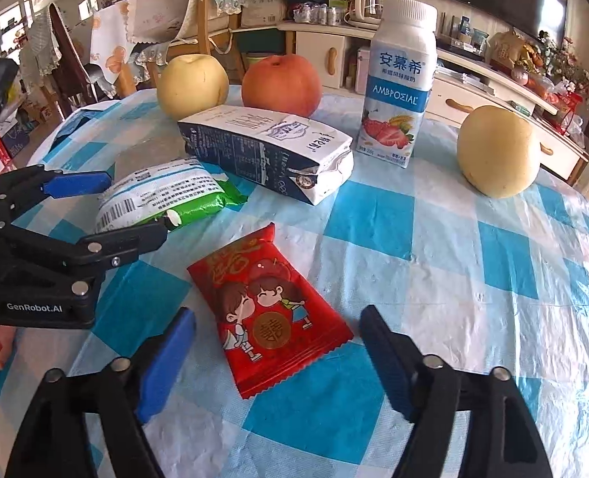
distance camera the red snack packet located at <266, 301>
(Unit: cm) Answer in a sentence. -> The picture puts the red snack packet located at <266, 301> at a depth of 11.2 centimetres.
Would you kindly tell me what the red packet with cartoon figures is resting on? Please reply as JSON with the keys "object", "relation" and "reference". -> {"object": "red packet with cartoon figures", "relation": "on", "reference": "tablecloth"}
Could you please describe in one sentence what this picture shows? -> Gripper fingers reach over a checked blue-and-white tablecloth holding fruit, a bottle, a carton and small packets, with a cluttered room behind.
At what distance from the camera does point <474, 300> appear? (Unit: cm) Tell me briefly. -> In camera coordinates, point <474, 300> has a depth of 12.4 centimetres.
Estimate depth: the point located at <160, 200>. (Unit: cm) Answer in a sentence. -> The point located at <160, 200> is at a depth of 14.8 centimetres.
